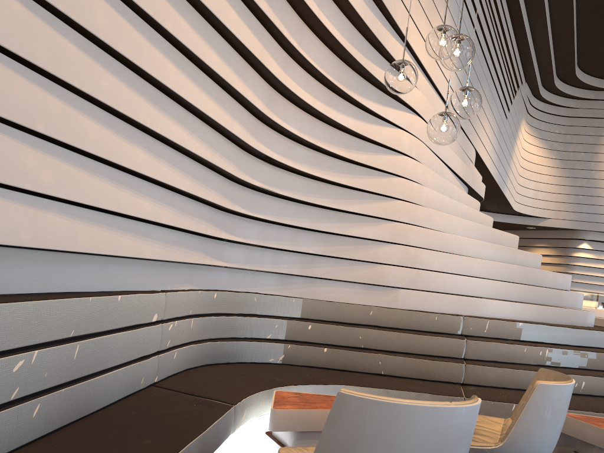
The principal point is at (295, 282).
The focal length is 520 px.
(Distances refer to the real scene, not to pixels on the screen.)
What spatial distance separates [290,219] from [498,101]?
200 inches

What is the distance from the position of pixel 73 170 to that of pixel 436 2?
12.0 feet

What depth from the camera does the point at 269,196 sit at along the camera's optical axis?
11.9 ft

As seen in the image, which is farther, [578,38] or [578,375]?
[578,38]

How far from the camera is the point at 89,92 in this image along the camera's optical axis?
5.80 feet

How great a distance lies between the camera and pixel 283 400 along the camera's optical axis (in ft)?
9.82

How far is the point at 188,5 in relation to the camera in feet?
7.00

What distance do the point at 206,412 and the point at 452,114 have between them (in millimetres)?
1927

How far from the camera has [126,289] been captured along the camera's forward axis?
260 centimetres

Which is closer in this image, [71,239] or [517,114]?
[71,239]

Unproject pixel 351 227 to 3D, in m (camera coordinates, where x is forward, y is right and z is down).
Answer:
(4.11, 0.44, -0.44)

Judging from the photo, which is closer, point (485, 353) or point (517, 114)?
point (485, 353)

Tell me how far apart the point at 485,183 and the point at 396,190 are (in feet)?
15.8

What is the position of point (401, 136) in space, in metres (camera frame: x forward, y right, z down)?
(4.15, 0.85, -1.17)

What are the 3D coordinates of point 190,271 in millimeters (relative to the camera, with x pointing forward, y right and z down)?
(3345, -676, -75)

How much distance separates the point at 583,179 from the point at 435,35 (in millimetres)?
9899

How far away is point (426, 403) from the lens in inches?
64.2

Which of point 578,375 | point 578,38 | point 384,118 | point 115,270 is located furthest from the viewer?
point 578,38

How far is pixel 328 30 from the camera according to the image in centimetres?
303

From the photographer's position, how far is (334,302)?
4.22 metres

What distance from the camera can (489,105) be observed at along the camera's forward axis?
22.5 ft

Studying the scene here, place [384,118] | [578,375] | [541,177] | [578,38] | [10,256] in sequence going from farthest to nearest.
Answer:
[541,177] → [578,38] → [578,375] → [384,118] → [10,256]

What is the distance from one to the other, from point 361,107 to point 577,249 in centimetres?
942
